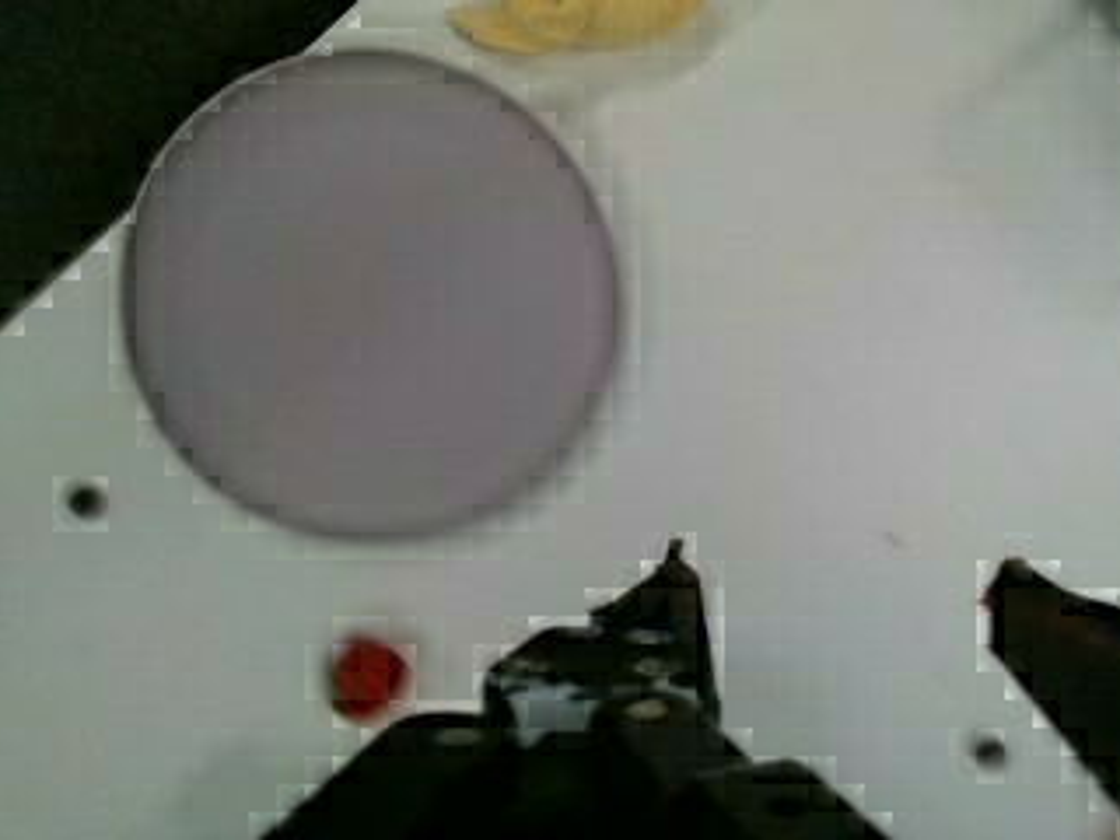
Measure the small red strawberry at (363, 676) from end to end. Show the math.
Real size ≈ 4.3 cm
Opposite edges: (333, 707), (392, 648)
Apparent size = √((392 - 333)² + (707 - 648)²) = 83 px
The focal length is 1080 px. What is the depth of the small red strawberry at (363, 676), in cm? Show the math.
Depth = focal length × real size / apparent size = 1080 × 4.3 / 83 = 56.0 cm
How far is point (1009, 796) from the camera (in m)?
0.563
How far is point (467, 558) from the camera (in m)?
0.560
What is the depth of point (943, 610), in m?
0.565
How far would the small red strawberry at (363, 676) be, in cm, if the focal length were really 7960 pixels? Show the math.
Depth = focal length × real size / apparent size = 7960 × 4.3 / 83 = 412.4 cm
